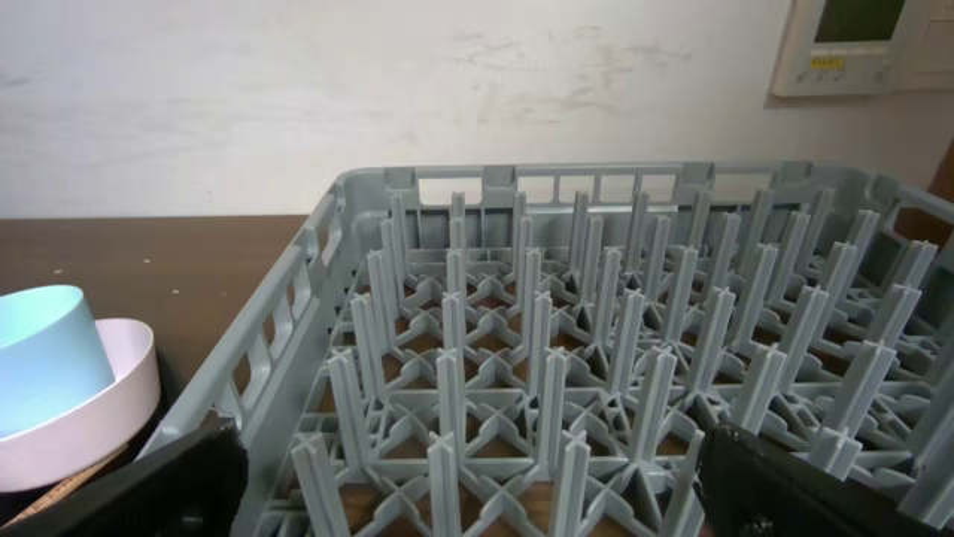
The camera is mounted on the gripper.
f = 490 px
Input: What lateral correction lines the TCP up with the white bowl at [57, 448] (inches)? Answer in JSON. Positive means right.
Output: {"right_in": -8.8}
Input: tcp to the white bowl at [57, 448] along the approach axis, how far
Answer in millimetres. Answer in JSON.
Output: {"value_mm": 120}
